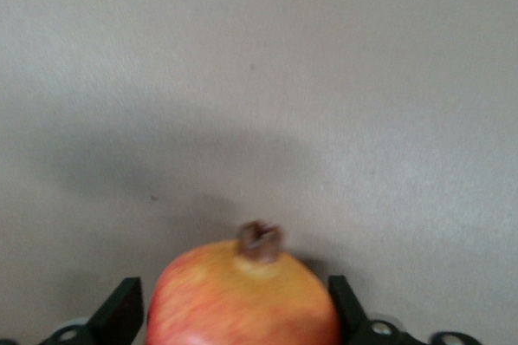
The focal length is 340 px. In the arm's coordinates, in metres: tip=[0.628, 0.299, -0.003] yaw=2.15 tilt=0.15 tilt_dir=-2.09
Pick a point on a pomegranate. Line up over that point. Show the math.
Pomegranate: pixel (243, 318)
Going straight down, the gripper lands at: (235, 285)
Offset right in the picture ≈ 0.010 m
Offset up in the picture ≈ 0.008 m (measured in the arm's xy plane; from this camera angle, the point appears below the landing spot)
Picture right, in the arm's axes = (cos(yaw), sin(yaw)) = (cos(2.15), sin(2.15)) = (-0.547, 0.837)
Picture up, in the arm's axes = (-sin(yaw), cos(yaw)) = (-0.837, -0.547)
Move = offset right × picture right + offset up × picture up = 0.010 × (-0.547, 0.837) + 0.008 × (-0.837, -0.547) = (-0.012, 0.004) m
New position = tip + move = (0.628, 0.299) + (-0.012, 0.004) = (0.616, 0.303) m
Distance to move = √((-0.012)² + 0.004²) = 0.013 m
Lined up already (within 0.02 m)? 0.013 < 0.02, so yes
